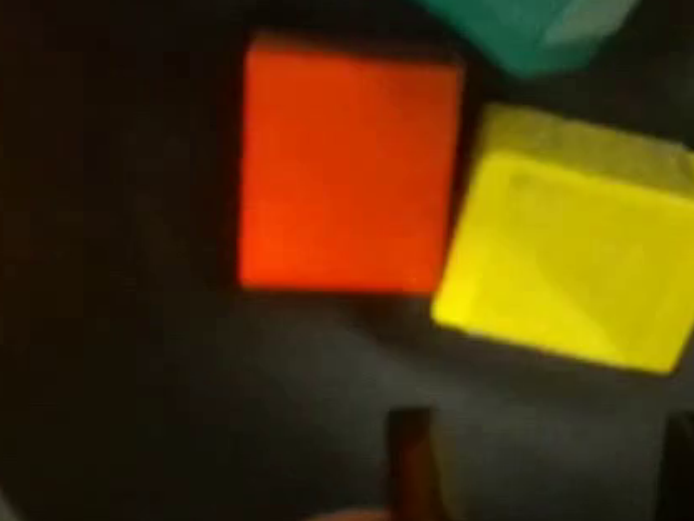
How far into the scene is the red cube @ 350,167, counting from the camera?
0.160 m
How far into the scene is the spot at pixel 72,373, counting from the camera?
0.151 m
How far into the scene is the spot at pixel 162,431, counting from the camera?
0.162 m
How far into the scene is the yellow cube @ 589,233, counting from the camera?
0.158 m
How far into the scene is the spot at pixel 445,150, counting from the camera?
0.158 m
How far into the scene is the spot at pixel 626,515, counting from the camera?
0.183 m
